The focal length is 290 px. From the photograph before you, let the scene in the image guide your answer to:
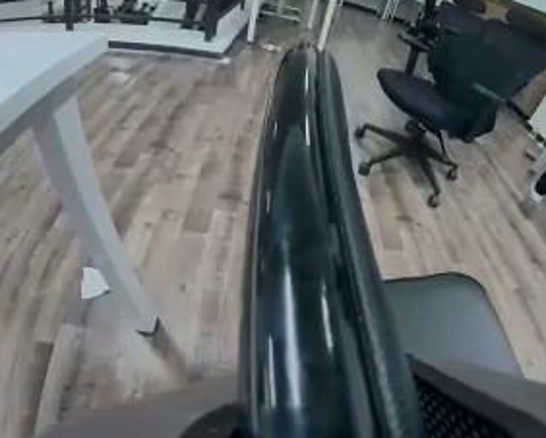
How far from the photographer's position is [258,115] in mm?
1721

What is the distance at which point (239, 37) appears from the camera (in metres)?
2.734

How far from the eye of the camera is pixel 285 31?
10.338 feet

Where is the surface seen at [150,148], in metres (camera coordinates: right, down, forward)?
(-0.598, -0.330, 1.409)

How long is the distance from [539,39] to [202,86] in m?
2.021

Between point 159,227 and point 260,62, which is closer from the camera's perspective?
point 159,227

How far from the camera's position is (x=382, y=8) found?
5.361m

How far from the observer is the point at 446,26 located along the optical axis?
171.4 cm

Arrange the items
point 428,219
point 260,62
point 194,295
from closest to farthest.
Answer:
point 194,295
point 428,219
point 260,62

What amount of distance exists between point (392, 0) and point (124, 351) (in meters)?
7.220

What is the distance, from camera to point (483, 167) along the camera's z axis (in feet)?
5.613

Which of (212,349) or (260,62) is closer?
(212,349)

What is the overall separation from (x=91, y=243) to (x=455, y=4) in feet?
9.463

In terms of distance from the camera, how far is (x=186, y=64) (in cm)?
212.3

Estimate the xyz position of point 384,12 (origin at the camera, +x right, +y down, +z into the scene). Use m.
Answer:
(2.197, -4.604, 5.280)

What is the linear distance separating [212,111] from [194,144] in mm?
342

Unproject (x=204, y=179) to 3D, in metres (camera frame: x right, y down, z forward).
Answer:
(-0.301, -0.170, 1.301)

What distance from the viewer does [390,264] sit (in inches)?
42.41

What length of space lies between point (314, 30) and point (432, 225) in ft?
11.282

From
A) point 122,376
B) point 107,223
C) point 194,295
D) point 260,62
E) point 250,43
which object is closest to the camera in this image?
point 107,223

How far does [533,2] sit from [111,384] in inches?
208.48

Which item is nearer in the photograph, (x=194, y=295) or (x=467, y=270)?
(x=194, y=295)

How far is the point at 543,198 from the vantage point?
1572mm
